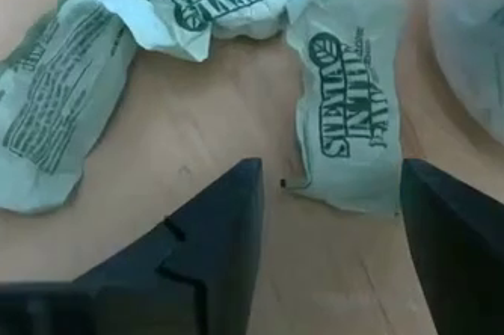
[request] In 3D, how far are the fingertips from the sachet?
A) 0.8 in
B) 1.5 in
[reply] A
